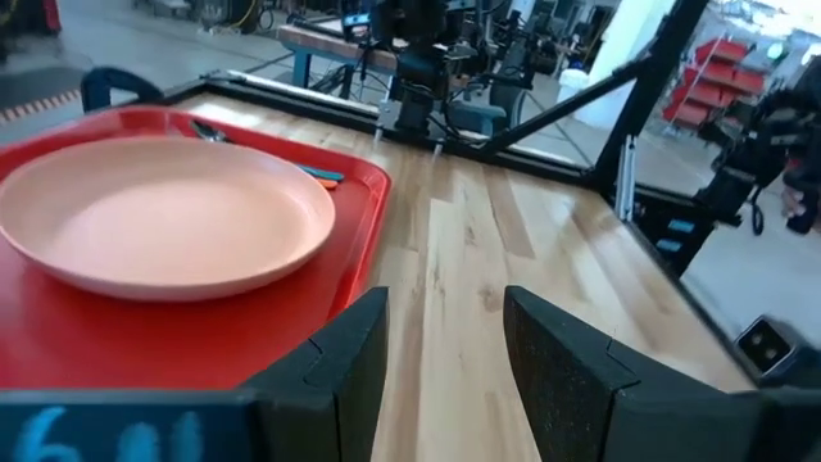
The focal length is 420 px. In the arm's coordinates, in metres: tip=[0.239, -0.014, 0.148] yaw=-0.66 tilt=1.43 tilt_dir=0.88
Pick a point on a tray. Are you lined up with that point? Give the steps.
Tray: pixel (86, 340)
Spot straight below the gripper: below the image
Offset right in the image ≈ -0.182 m
Offset up in the image ≈ 0.108 m
Image right, in the arm's axes = (cos(yaw), sin(yaw)) = (cos(-0.66), sin(-0.66)) = (0.790, -0.613)
Image up, in the arm's axes = (-sin(yaw), cos(yaw)) = (0.613, 0.790)
Move = offset right · image right + offset up · image up = -0.182 · (0.790, -0.613) + 0.108 · (0.613, 0.790) = (-0.078, 0.197) m
Goal = tip + move = (0.239, -0.014) + (-0.078, 0.197) = (0.161, 0.183) m
Length of the move = √((-0.078)² + 0.197²) = 0.212 m
Lined up (within 0.02 m)? 0.212 ≥ 0.02, so no
